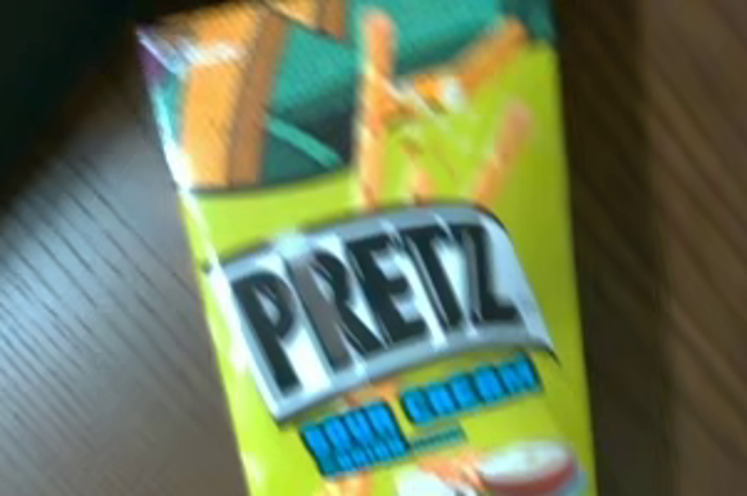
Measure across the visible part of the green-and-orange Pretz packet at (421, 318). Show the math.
Actual size ≈ 7.5 cm
Edges: (217, 350), (575, 295)
Size in pixels = sqrt((575 - 217)^2 + (350 - 295)^2) = 362 px
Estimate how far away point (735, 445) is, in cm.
18.7
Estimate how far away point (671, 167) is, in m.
0.170
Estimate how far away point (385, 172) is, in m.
0.154
